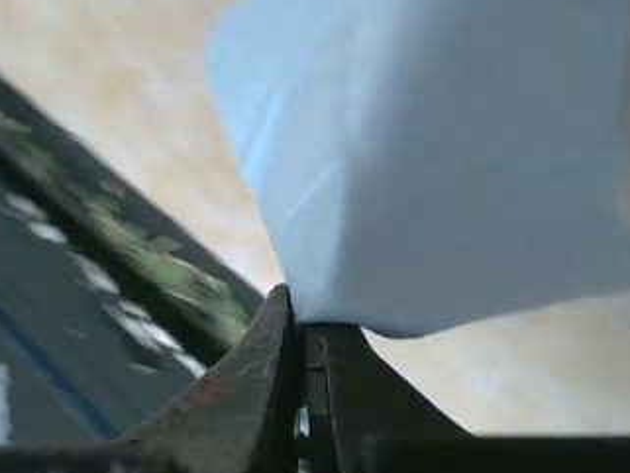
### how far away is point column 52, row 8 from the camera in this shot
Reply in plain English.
In camera coordinates, point column 52, row 8 has a depth of 28.6 cm.

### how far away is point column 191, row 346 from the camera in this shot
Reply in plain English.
In camera coordinates, point column 191, row 346 has a depth of 29.0 cm.

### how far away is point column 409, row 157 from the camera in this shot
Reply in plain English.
In camera coordinates, point column 409, row 157 has a depth of 14.9 cm.

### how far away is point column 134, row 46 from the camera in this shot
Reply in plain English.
In camera coordinates, point column 134, row 46 has a depth of 26.6 cm.

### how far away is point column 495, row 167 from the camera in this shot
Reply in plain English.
In camera coordinates, point column 495, row 167 has a depth of 15.7 cm.

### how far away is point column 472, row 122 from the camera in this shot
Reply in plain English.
In camera coordinates, point column 472, row 122 has a depth of 15.5 cm.

